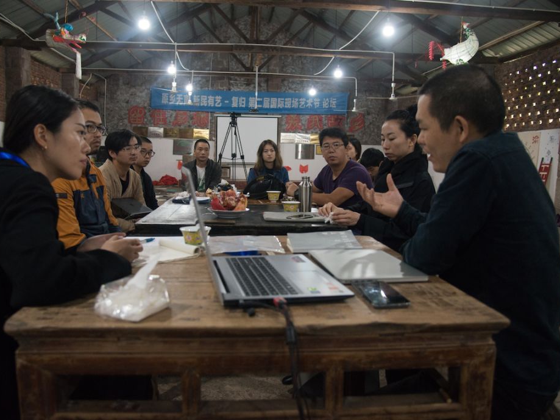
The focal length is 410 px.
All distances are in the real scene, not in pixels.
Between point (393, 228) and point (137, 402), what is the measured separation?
4.36 feet

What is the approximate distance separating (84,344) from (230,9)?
1128 cm

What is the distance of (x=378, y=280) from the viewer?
1.12m

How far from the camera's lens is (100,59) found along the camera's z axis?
377 inches

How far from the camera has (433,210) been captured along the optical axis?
1.16 metres

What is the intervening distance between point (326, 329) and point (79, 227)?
62.8 inches

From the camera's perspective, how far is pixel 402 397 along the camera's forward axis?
0.98m

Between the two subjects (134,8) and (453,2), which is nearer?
(453,2)

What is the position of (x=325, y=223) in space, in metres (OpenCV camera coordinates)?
(0.25, 0.07, 2.30)

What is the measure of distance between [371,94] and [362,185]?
11.4 m

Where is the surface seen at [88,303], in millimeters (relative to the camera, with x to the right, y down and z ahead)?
(-444, 216, 938)

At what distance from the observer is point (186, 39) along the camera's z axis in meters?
11.4

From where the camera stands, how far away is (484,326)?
909 mm

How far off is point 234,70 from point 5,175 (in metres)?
11.5

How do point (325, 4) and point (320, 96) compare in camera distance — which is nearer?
point (325, 4)

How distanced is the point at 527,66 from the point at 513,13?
7.89 feet

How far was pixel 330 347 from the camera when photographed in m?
0.89

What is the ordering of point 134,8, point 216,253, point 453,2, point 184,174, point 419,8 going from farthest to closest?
point 134,8, point 453,2, point 419,8, point 216,253, point 184,174

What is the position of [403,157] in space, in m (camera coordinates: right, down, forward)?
(0.67, -0.29, 2.28)

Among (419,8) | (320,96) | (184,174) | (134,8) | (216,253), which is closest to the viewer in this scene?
(184,174)

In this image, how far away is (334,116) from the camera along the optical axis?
1159 centimetres

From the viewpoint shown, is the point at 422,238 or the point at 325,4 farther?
the point at 325,4

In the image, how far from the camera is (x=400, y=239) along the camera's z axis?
2021mm
